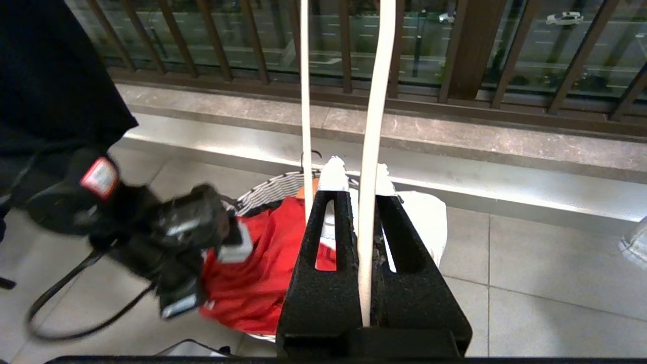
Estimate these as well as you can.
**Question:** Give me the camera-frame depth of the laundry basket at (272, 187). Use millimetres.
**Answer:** Close to 742 mm.

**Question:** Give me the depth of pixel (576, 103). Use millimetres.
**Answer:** Close to 755 mm.

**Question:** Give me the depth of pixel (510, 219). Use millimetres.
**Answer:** Close to 929 mm.

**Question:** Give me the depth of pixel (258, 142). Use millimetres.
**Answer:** Close to 1076 mm.

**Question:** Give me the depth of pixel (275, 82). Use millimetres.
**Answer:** Close to 979 mm.

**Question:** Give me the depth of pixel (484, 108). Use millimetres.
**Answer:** Close to 806 mm.

